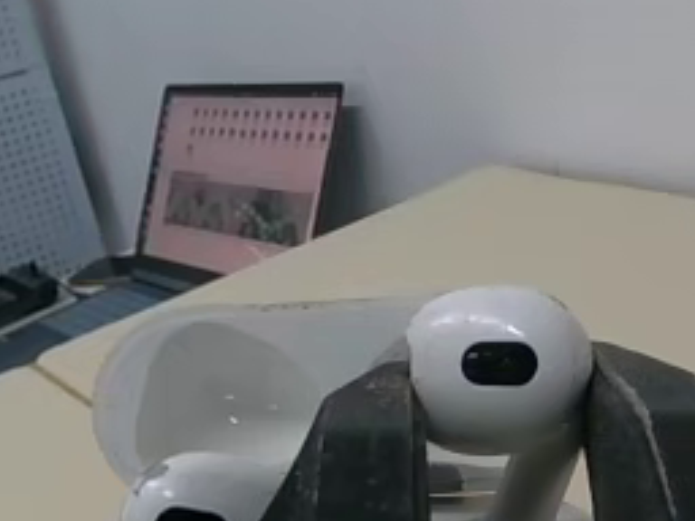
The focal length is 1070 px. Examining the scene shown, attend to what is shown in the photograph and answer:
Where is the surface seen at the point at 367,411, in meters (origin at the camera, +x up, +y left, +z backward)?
(-0.012, -0.002, -0.083)

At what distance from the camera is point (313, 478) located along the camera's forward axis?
0.07m

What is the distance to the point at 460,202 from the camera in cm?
82.3

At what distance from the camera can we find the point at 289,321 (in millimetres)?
115

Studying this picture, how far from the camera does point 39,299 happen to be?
115.1 centimetres

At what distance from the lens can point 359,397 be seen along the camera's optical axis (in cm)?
8.5

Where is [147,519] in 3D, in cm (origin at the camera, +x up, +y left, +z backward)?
(-2.5, 1.9, -10.4)

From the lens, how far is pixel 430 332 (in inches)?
3.71

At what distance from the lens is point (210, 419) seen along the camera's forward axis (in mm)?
114

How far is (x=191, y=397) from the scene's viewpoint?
0.11 metres

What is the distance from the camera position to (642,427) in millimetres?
77
